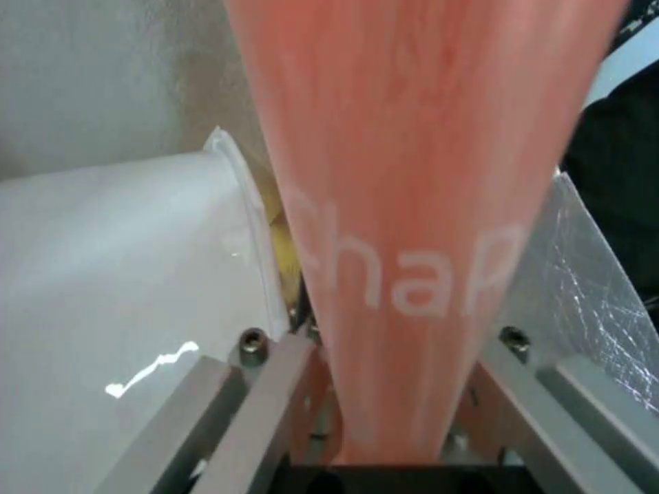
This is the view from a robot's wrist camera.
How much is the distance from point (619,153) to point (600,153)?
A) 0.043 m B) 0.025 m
B
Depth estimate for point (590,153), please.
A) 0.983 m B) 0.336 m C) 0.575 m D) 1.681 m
C
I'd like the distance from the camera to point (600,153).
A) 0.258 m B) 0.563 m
B
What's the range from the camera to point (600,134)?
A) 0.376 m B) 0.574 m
B
